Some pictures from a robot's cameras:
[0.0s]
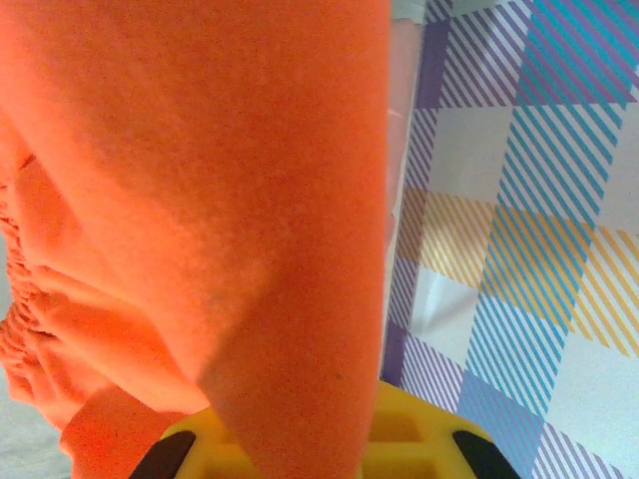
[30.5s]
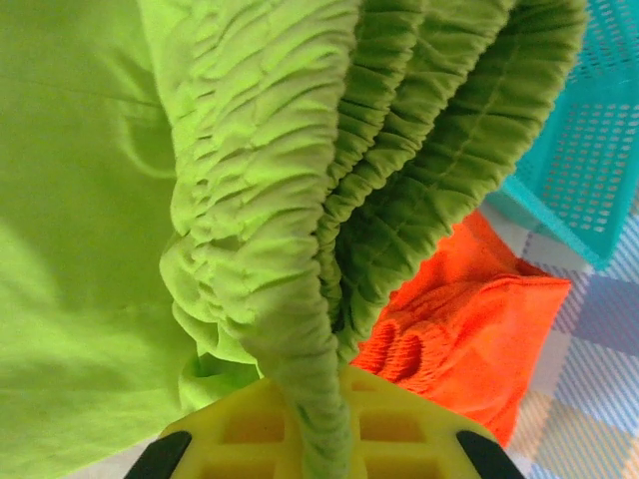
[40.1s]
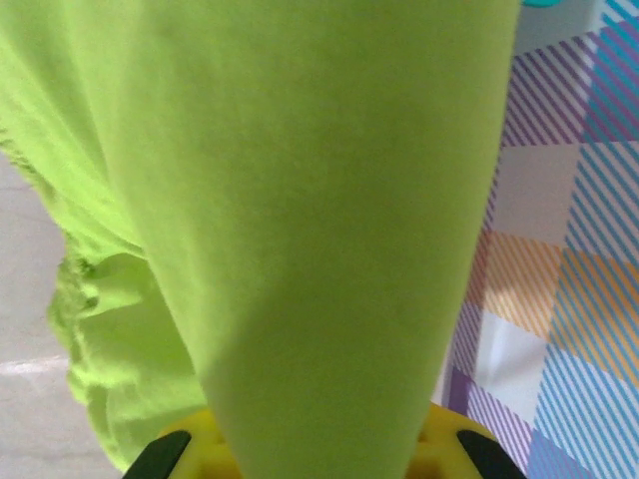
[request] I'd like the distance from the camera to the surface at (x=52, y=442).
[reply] 32.5 cm
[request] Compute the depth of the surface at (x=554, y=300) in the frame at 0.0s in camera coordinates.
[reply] 32.6 cm
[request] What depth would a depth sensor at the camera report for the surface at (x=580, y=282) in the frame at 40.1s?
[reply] 32.4 cm
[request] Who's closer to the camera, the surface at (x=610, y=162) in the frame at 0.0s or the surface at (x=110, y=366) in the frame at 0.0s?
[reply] The surface at (x=110, y=366) in the frame at 0.0s
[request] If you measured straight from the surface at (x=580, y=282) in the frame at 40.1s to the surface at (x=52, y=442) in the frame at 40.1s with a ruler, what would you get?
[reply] 46.1 cm
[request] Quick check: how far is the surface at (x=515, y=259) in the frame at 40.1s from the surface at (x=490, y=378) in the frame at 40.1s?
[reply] 13.7 cm
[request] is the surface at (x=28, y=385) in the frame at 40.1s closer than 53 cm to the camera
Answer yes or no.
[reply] Yes
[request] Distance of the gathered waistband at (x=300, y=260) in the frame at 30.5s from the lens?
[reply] 6.7 cm
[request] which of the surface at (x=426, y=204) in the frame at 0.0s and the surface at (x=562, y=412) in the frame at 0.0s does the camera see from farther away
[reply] The surface at (x=426, y=204) in the frame at 0.0s
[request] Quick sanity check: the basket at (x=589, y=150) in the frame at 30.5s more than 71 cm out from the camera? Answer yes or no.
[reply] No
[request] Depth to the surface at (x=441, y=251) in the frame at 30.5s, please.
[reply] 34.0 cm
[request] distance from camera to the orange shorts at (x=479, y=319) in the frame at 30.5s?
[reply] 33.3 cm
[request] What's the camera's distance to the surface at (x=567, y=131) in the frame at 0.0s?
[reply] 30.8 cm
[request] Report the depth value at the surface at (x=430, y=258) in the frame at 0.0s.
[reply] 44.5 cm
